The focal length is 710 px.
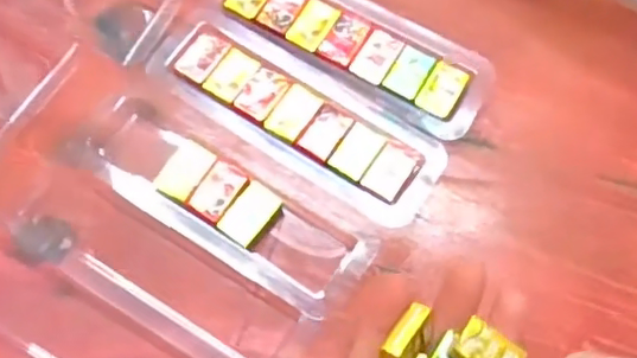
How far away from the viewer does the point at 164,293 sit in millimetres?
295

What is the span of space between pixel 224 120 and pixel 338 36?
6.8 cm

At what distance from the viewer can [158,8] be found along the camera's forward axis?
0.339 meters

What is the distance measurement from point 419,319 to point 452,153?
95mm

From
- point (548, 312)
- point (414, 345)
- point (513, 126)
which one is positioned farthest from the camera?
point (513, 126)

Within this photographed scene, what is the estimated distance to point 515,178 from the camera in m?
0.314

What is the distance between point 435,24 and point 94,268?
204 millimetres

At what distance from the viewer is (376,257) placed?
29.1 cm

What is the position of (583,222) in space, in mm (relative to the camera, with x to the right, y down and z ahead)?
(117, 19, 308)

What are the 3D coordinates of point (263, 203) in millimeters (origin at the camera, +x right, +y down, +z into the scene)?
(-23, 11, 304)

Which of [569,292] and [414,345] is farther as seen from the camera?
[569,292]

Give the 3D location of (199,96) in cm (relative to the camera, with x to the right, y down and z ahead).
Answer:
(-5.3, -3.7, 32.2)

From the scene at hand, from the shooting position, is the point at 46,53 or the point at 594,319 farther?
the point at 46,53

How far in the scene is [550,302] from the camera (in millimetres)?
294

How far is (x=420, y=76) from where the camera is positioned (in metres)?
0.326

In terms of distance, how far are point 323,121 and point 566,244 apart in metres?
0.120

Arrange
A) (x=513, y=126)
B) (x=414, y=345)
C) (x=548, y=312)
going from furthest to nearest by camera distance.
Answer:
(x=513, y=126) > (x=548, y=312) > (x=414, y=345)

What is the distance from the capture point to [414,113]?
0.320m

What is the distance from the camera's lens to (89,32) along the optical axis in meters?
0.344

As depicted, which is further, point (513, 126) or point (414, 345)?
point (513, 126)

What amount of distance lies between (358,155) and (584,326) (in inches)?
4.75

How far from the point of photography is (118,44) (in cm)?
33.9

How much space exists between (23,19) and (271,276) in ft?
0.582
